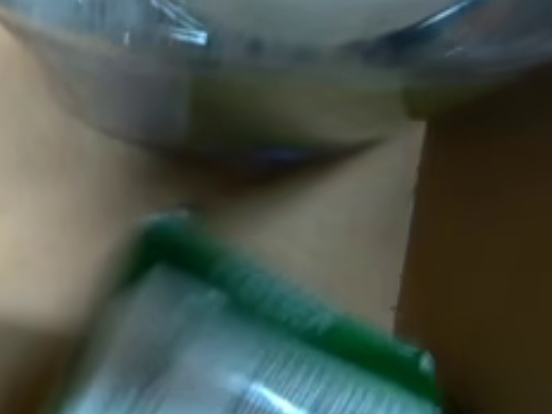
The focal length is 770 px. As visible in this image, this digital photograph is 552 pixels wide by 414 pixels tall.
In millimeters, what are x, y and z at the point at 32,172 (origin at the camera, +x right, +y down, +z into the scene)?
(-58, -8, 179)

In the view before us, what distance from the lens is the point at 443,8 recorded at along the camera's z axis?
0.086 meters

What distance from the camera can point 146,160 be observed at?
0.183 metres

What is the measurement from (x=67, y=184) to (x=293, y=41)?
0.106 meters

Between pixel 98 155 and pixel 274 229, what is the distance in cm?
4.5

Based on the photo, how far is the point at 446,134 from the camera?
6.91 inches

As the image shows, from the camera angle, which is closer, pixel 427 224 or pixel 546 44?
pixel 546 44

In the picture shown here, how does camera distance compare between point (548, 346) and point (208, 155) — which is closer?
point (548, 346)

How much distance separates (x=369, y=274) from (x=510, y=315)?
0.203ft

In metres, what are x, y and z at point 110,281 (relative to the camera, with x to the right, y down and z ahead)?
(-0.039, 0.018, 0.181)

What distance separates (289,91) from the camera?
10.5cm

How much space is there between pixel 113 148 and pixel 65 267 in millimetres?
31

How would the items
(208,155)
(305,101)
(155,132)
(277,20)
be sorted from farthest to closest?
(208,155) → (155,132) → (305,101) → (277,20)

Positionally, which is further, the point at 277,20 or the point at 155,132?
the point at 155,132

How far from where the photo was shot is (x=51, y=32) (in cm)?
9.1

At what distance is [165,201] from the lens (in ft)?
0.601

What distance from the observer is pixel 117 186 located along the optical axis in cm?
18.2

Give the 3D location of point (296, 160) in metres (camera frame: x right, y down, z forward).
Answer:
(0.004, -0.011, 0.185)

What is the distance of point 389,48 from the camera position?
9.0cm

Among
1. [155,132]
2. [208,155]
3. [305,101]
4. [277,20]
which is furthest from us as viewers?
[208,155]

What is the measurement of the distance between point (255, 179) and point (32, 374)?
0.233 feet

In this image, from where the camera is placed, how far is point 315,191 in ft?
0.618

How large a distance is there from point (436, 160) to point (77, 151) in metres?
0.081
